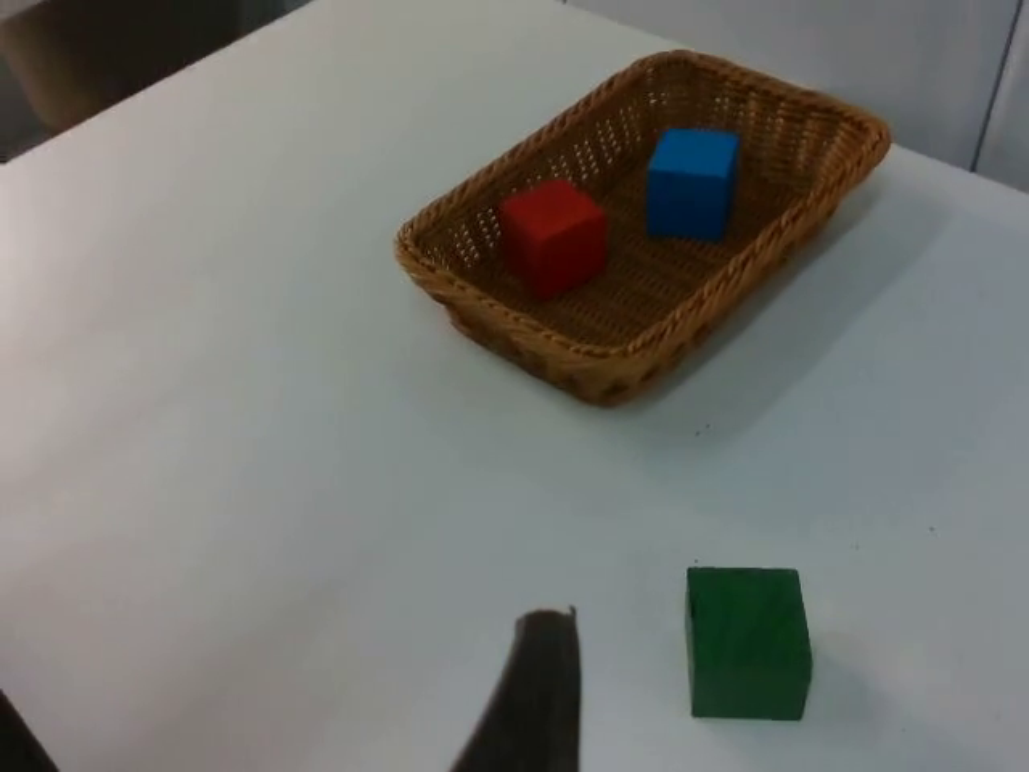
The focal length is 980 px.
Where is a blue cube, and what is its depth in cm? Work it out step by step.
Pixel: (692, 172)
Edge pixels: (686, 237), (696, 131)
Apparent size = sqrt((696 - 686)**2 + (237 - 131)**2) = 106 px
Physical size ~ 6.8 cm
Distance = focal length * physical size / apparent size = 980 * 6.8 / 106 = 62.9 cm
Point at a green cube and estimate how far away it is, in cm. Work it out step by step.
Pixel: (748, 642)
Edge pixels: (749, 568), (749, 718)
Apparent size = 718 - 568 = 150 px
Physical size ~ 6.7 cm
Distance = focal length * physical size / apparent size = 980 * 6.7 / 150 = 43.8 cm
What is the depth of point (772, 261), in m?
0.614
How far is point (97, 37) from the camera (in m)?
1.339
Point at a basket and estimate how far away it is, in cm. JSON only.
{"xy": [833, 140], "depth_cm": 65.3}
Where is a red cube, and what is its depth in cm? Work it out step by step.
Pixel: (552, 224)
Edge pixels: (506, 257), (606, 217)
Apparent size = sqrt((606 - 506)**2 + (257 - 217)**2) = 108 px
Physical size ~ 7.2 cm
Distance = focal length * physical size / apparent size = 980 * 7.2 / 108 = 65.3 cm
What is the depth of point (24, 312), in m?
0.691
